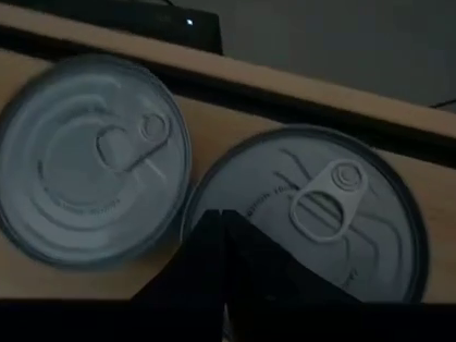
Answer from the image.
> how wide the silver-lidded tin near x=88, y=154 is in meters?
0.086
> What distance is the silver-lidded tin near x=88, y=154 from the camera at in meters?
0.145
